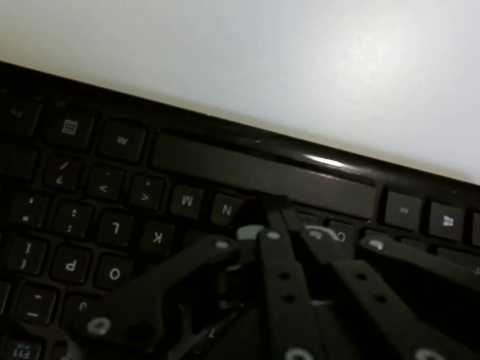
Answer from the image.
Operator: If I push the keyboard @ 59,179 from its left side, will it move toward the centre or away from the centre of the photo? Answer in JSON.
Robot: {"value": "toward the centre"}
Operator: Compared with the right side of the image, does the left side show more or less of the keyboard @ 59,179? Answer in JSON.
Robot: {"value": "more"}
